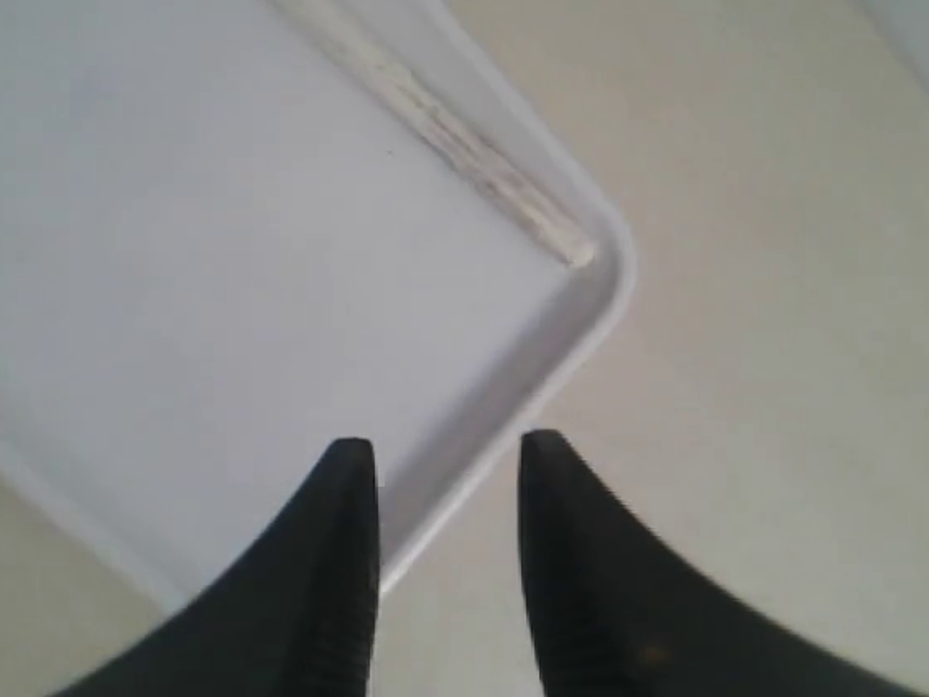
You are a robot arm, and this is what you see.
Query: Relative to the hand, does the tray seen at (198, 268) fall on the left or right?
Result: Left.
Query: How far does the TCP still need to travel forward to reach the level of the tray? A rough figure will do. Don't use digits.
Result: Fifteen centimetres.
